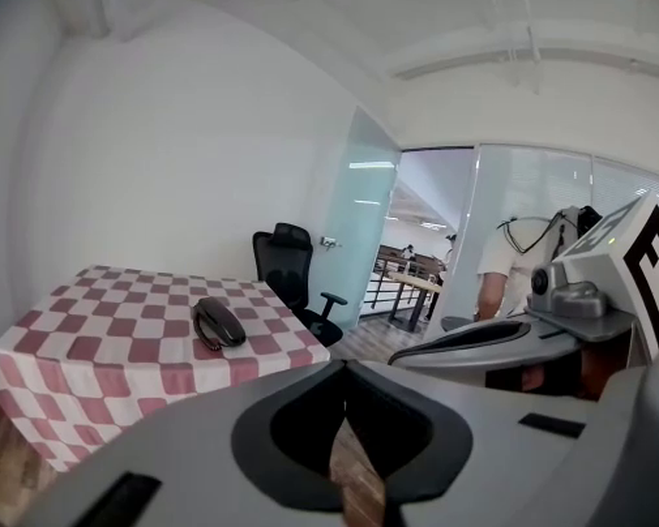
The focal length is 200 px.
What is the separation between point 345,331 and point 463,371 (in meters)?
2.395

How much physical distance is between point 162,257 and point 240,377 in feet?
3.819

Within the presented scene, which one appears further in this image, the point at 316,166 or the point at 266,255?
the point at 316,166

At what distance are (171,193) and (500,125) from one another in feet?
9.225

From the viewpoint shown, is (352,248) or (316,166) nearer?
(316,166)

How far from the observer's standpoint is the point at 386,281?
3.302 m

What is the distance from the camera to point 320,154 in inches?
62.02

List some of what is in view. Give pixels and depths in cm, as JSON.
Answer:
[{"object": "telephone", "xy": [219, 321], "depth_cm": 43.7}]

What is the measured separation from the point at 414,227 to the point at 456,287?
87.31 inches

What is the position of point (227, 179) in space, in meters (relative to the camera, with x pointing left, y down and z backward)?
(0.702, -0.574, -1.222)

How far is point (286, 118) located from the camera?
1.311 metres

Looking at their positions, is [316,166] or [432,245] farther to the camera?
[432,245]

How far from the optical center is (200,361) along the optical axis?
1.133ft

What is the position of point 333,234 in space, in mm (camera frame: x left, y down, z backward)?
(-35, -276, -1831)

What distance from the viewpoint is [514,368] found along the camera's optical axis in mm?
60

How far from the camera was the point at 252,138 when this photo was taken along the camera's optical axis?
48.30 inches

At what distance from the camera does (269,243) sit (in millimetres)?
1404

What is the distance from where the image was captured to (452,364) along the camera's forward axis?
3.13 inches
